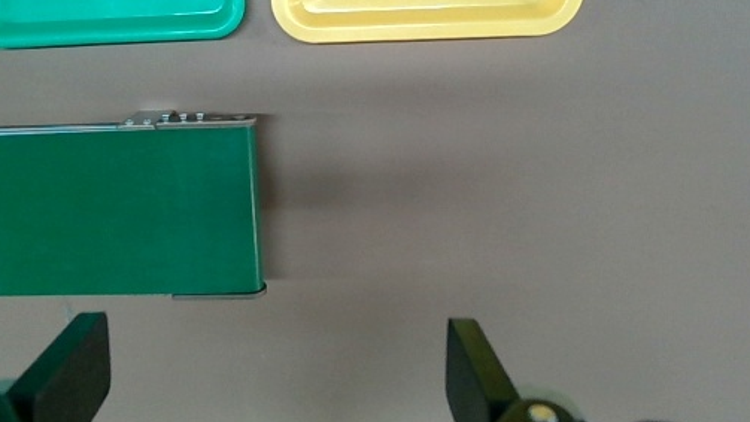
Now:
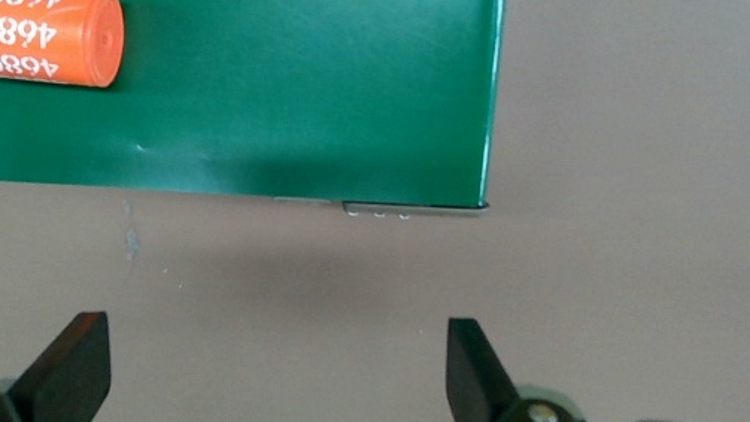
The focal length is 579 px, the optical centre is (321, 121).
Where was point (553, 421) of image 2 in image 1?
on the gripper
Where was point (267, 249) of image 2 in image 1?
[154, 310]
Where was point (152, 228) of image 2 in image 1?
[78, 303]
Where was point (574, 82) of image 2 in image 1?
[339, 190]
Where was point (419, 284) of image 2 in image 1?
[257, 325]
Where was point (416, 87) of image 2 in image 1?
[205, 225]
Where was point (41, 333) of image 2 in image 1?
[18, 372]
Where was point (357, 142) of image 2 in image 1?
[174, 260]
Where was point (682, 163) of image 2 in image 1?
[423, 235]
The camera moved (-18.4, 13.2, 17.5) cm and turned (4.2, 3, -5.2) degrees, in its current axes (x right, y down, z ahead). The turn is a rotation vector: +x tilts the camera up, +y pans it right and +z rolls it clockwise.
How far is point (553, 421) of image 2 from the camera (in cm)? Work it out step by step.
Same point in image 1: it moves with the camera, so can't triangulate
Estimated depth ≈ 10.2 cm
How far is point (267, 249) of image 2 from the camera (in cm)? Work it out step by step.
Same point in image 1: (154, 310)
Lens distortion: small
Without the rotation = (154, 310) rotated by (-4.2, -3, 5.2) degrees = (96, 344)
Disparity in x = 96 − 267 = -171 px
Pixels from centre = 96 − 321 = -225 px
Depth = (focal length × move right − pixels from centre × move ahead) ÷ disparity = (579 × (-18.4) − (-225) × 17.5) ÷ (-171) = (-10653.6 − (-3937.5)) ÷ (-171) = -6716.1 ÷ (-171) = 39.3 cm
